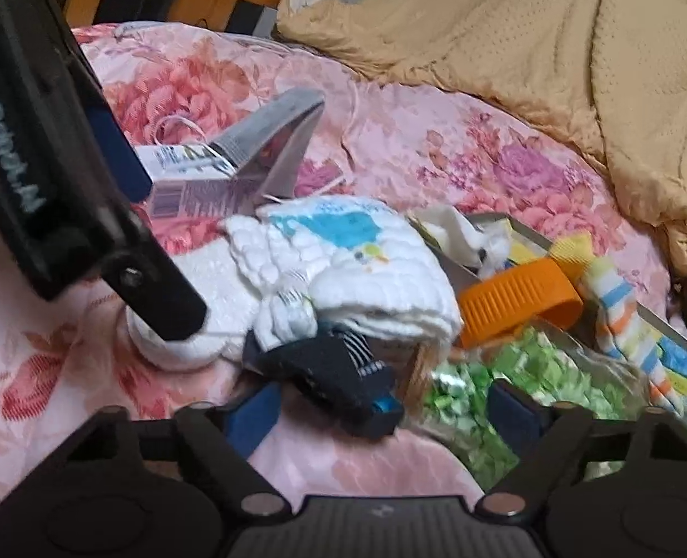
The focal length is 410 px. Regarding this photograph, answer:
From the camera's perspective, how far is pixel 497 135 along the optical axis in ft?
2.096

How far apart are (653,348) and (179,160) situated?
14.93 inches

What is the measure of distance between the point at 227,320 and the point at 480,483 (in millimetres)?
151

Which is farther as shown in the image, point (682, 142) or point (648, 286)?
point (682, 142)

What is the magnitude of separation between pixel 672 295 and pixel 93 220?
74.0 cm

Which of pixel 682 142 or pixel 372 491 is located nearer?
pixel 372 491

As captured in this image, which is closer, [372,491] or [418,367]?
[372,491]

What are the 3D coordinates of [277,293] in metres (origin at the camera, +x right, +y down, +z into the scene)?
(-0.030, 0.007, 0.186)

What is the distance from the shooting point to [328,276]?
0.656ft

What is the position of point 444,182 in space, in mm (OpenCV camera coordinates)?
(146, -143, 582)

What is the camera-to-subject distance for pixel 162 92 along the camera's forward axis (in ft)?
0.952

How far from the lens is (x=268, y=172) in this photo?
28.5cm

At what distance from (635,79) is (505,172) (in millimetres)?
492

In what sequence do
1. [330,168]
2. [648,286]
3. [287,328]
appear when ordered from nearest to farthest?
1. [287,328]
2. [330,168]
3. [648,286]

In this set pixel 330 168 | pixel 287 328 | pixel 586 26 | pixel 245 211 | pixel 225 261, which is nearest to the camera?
pixel 287 328

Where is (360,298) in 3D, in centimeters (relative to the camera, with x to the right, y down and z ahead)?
(0.8, 0.9, 19.1)

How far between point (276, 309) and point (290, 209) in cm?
10.1

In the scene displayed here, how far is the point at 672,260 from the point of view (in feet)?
1.775

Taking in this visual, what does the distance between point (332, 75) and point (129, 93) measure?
311 millimetres

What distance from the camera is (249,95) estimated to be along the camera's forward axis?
400 millimetres

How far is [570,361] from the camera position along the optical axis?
23.8cm

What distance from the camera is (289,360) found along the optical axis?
0.160 metres

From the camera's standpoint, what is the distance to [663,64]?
0.663m
